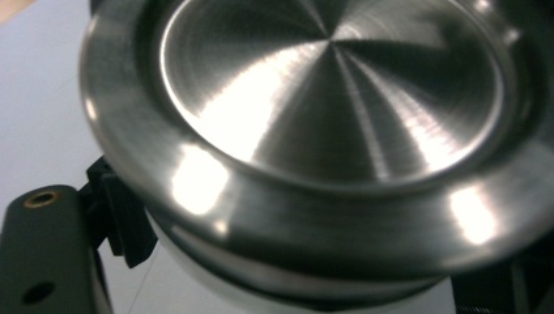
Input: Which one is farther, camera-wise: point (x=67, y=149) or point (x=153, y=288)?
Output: point (x=67, y=149)
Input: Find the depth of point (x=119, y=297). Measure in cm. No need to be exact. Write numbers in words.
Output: eighteen centimetres
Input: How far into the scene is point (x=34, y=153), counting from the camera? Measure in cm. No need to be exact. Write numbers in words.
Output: twenty-four centimetres
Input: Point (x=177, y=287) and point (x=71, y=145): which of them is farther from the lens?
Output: point (x=71, y=145)
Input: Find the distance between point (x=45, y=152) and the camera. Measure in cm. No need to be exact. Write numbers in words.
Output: twenty-four centimetres
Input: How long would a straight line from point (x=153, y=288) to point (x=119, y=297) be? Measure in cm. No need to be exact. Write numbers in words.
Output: two centimetres
